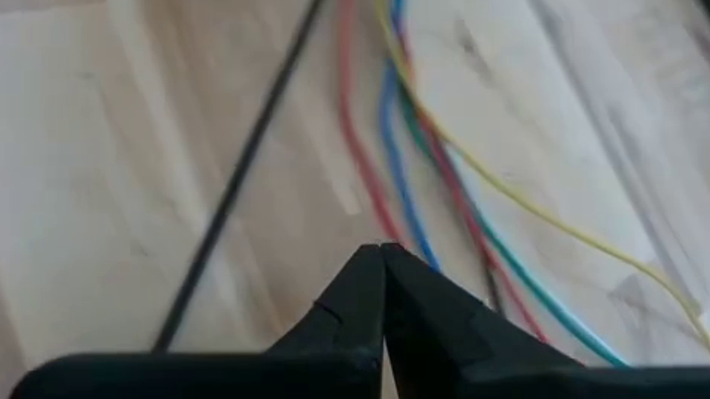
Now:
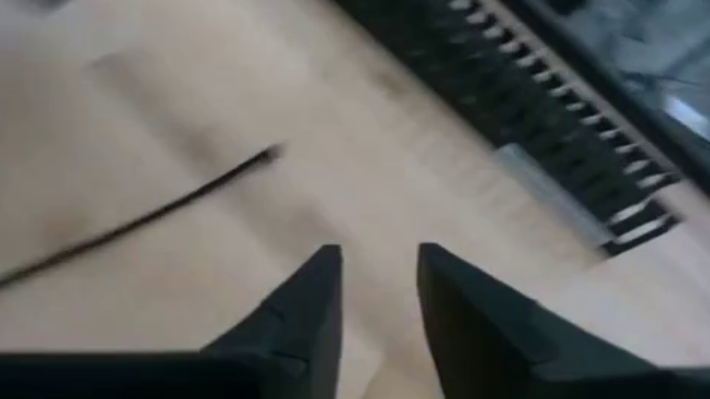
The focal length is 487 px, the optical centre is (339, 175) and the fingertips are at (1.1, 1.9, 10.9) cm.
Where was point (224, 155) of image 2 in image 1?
[569, 45]
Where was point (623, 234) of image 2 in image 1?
out of view
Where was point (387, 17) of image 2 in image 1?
out of view
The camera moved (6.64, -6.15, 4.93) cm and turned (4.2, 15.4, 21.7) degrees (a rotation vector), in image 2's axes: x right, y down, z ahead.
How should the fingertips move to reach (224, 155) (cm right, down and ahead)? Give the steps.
Match in image 1: (569, 45)
Lens distortion: small
Without the rotation = (569, 45) rotated by (-4.2, -15.4, -21.7) degrees = (373, 44)
Parallax in x = 373 − 224 = 149 px
Pixels from centre = 373 − 339 = 34 px
Depth = (focal length × move right − pixels from centre × move ahead) ÷ parallax = (487 × 6.64 − 34 × 4.93) ÷ 149 = (3233.68 − 167.62) ÷ 149 = 3066.06 ÷ 149 = 20.6 cm
Right of the camera = (x − centre x) × depth ÷ focal length = (224 − 339) × 20.6 ÷ 487 = -4.9 cm
Down from the camera = (y − centre y) × depth ÷ focal length = (155 − 175) × 20.6 ÷ 487 = -0.8 cm
From the fingertips = (right, down, depth) − fingertips = (-4.9, -0.8, 20.6) − (1.1, 1.9, 10.9) = (-6.0, -2.7, 9.7) cm
If I closed now, would that point be between the fingertips? no
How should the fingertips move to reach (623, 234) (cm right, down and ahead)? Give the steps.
Match in image 1: out of view, so can't triangulate
Depth by eye ≈ 29.8 cm
Right of the camera ≈ 17.6 cm
Down from the camera ≈ 3.7 cm
From the fingertips = (right, down, depth) − fingertips = (17.6, 3.7, 29.8) − (1.1, 1.9, 10.9) = (16.5, 1.8, 18.9) cm
If I closed now, would that point be between the fingertips? no
